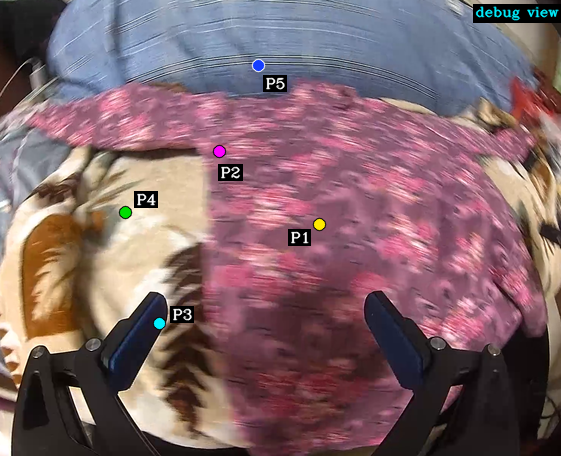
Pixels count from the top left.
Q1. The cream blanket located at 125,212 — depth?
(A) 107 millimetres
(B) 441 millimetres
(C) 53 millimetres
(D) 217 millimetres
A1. D

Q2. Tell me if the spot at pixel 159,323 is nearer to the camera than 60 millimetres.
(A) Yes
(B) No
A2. B

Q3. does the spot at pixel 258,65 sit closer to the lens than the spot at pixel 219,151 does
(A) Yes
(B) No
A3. B

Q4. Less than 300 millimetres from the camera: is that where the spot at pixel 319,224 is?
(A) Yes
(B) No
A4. A

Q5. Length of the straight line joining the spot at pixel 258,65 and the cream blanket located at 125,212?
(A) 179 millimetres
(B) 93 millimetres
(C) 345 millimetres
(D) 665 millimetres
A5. C

